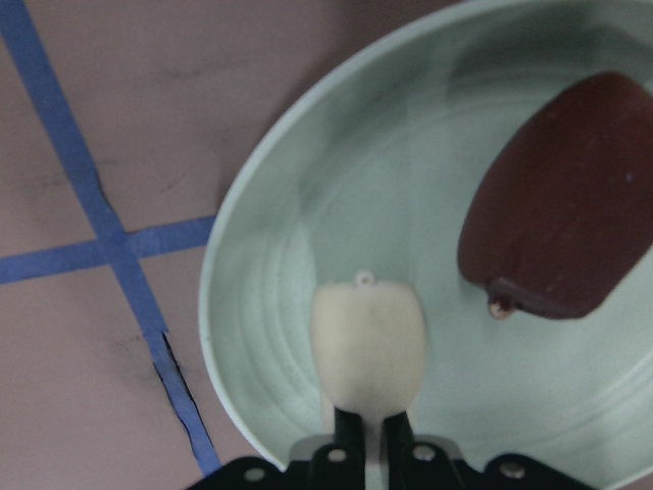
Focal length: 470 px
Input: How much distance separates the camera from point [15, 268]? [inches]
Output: 6.4 inches.
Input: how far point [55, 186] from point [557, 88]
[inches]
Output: 6.1 inches.
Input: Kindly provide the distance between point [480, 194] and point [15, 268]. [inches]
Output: 6.1 inches.
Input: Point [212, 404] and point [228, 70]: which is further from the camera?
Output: Point [212, 404].
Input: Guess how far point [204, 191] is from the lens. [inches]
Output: 6.0 inches.
